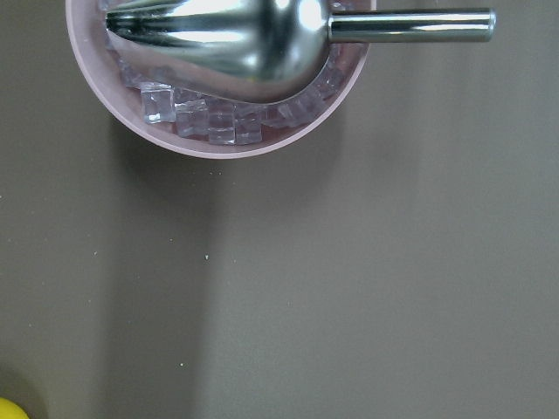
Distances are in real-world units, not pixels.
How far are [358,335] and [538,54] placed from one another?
0.298m

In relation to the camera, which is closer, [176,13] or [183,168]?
[176,13]

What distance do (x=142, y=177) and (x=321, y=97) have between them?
0.569ft

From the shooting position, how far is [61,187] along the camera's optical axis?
1.168 ft

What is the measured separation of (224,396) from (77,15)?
322 mm

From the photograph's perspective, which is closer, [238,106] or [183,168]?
[238,106]

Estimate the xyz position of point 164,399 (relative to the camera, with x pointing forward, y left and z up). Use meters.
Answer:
(0.361, 0.104, -0.171)

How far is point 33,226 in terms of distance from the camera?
356 millimetres

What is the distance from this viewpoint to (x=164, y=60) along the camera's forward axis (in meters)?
0.271

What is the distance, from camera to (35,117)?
0.354 metres

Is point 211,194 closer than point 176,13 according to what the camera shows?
No

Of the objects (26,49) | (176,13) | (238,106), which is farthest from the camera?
(26,49)

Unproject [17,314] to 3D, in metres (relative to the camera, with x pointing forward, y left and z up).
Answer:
(0.358, 0.234, -0.095)

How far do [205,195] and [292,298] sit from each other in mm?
120

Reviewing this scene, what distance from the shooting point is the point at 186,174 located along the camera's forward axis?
35.7cm

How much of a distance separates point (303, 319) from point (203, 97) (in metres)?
0.207

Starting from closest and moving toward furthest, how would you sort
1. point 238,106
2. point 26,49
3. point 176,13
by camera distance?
1. point 176,13
2. point 238,106
3. point 26,49

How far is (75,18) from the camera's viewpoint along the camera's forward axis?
26.2 cm

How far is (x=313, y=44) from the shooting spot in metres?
0.251

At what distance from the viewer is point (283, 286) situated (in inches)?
14.18

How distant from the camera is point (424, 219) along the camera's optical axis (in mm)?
360

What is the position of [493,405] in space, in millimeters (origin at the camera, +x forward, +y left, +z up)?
(364, -192, -179)

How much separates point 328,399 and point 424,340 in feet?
0.333
